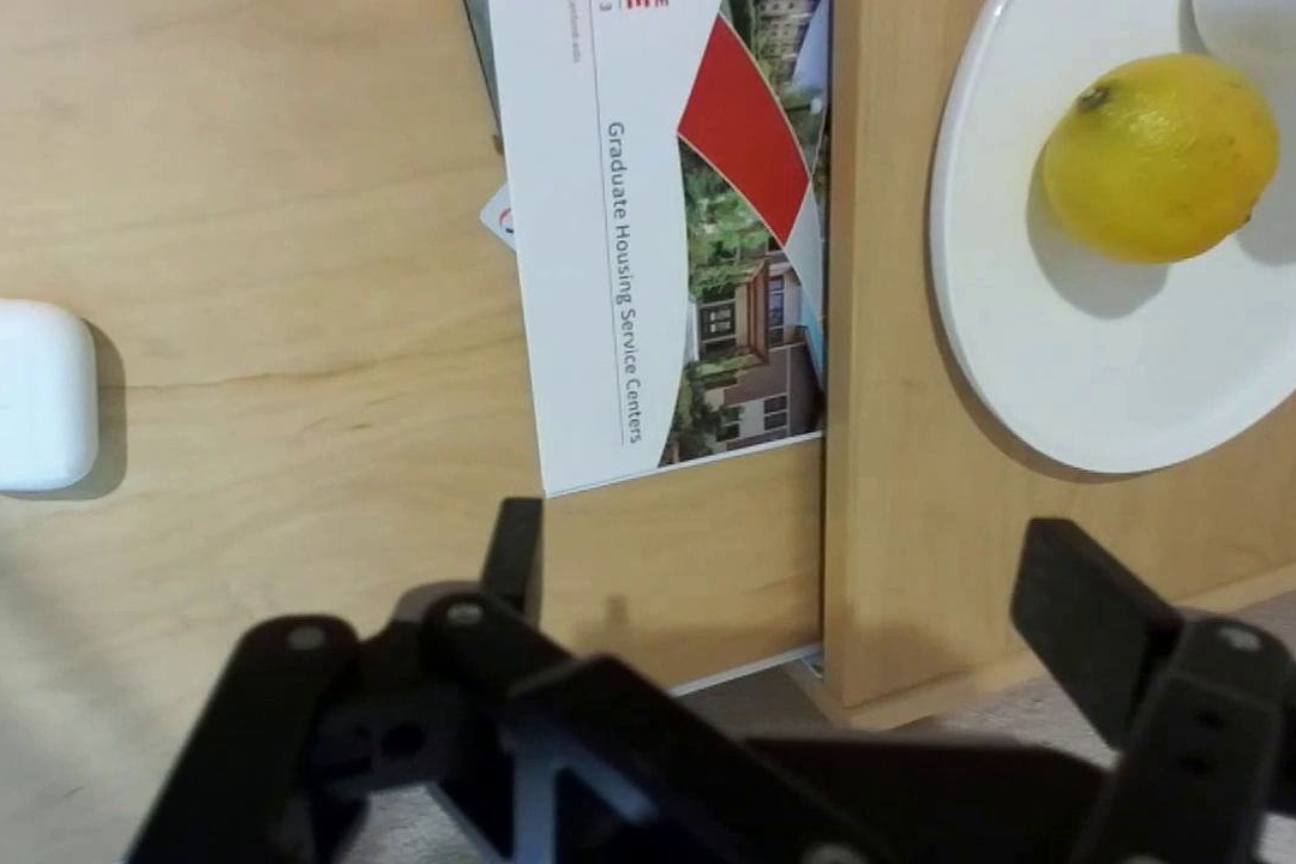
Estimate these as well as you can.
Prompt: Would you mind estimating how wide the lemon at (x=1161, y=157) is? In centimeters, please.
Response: My estimate is 7.0 cm.

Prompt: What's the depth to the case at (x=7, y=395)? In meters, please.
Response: Close to 0.267 m.

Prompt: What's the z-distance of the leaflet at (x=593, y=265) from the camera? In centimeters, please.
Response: Around 33.1 cm.

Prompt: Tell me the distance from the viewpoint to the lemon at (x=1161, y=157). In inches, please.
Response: Its depth is about 11.5 in.

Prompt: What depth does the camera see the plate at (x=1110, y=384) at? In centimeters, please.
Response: It's 38.6 cm away.

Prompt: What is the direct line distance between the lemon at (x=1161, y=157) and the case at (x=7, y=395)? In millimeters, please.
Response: Straight line: 374 mm.

